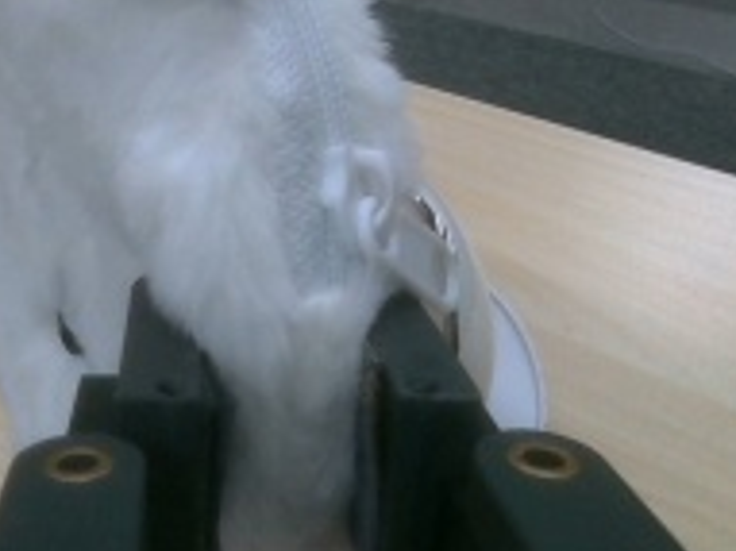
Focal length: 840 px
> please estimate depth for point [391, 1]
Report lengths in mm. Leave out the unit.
1755
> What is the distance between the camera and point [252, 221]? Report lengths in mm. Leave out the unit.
83
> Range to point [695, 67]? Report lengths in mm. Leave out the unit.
1574
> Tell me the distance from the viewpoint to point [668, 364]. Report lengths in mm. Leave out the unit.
330
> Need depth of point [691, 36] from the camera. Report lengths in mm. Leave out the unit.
1641
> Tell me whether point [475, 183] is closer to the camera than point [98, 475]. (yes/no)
No.
